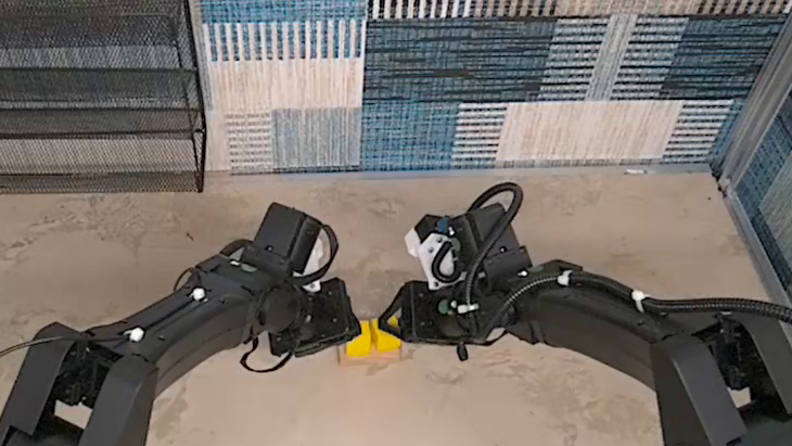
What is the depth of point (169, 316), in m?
0.650
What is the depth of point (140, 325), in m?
0.624
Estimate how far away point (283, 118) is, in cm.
119.4
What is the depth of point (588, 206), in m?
1.197
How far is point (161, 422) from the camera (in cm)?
98.2
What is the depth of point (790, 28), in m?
1.056
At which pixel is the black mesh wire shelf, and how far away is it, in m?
(33, 69), 1.122 m
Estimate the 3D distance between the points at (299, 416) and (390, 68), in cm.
49.1
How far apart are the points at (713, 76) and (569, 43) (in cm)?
21.7
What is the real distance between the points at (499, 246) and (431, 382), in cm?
25.7
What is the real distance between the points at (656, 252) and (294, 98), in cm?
55.0
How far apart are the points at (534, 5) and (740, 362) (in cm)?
61.1
